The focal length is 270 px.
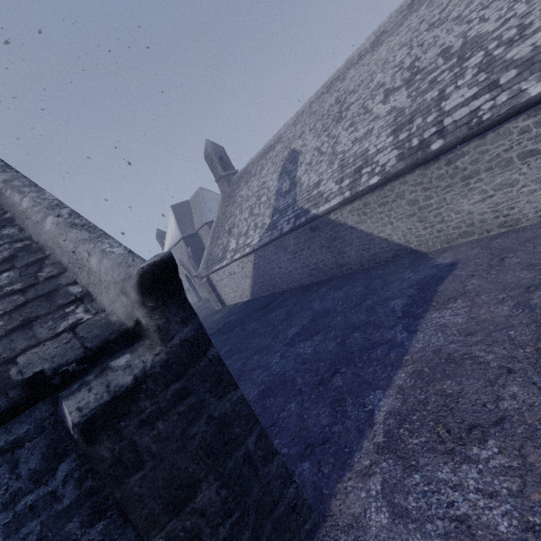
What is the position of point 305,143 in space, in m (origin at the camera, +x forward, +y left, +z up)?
(14.58, -1.89, 6.86)

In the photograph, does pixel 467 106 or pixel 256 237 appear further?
pixel 256 237

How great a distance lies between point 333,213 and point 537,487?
966 cm

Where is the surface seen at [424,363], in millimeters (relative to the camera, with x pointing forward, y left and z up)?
(4387, -2502, -1501)

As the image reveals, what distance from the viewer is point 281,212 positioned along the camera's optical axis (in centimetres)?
1412

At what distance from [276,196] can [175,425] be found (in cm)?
1403

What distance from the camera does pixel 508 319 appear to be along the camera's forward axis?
435 cm

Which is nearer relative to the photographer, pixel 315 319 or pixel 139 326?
pixel 139 326

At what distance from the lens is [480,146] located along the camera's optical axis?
7121mm

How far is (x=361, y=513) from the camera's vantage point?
2.83 meters

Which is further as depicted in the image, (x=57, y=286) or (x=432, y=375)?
(x=432, y=375)

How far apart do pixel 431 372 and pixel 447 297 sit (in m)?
2.45

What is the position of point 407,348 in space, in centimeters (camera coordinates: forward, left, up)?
(496, -250, -143)

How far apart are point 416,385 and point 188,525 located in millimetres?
3392

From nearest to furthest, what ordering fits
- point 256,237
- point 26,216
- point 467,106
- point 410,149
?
1. point 26,216
2. point 467,106
3. point 410,149
4. point 256,237

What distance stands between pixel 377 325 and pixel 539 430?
363 cm

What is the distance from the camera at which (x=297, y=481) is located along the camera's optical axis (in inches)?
140

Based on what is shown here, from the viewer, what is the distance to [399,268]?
9094 millimetres

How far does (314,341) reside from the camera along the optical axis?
7246 mm

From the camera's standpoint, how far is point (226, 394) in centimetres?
267

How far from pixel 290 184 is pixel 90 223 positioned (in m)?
12.1

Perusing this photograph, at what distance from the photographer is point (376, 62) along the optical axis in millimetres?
11930

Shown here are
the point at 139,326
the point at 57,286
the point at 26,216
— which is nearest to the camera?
the point at 139,326
